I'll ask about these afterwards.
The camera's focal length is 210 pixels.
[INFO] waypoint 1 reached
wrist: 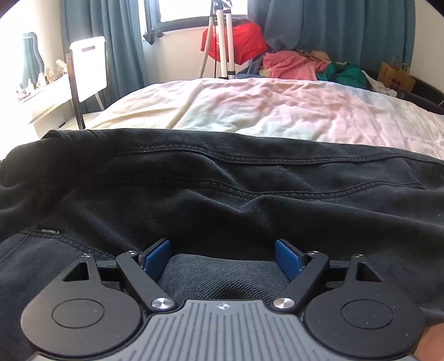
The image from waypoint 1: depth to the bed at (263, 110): 14 in.
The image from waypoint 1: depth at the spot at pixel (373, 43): 38 in.
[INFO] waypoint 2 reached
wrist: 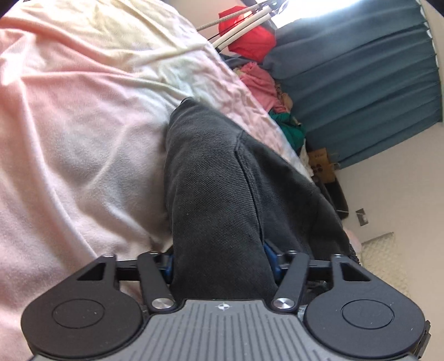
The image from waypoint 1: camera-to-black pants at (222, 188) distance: 7 in.
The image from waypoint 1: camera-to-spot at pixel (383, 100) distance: 18 in.
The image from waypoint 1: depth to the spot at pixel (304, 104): 15 in.
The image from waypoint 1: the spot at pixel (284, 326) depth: 2 in.
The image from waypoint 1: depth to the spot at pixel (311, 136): 12 in.
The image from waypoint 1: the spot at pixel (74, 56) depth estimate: 27 in.
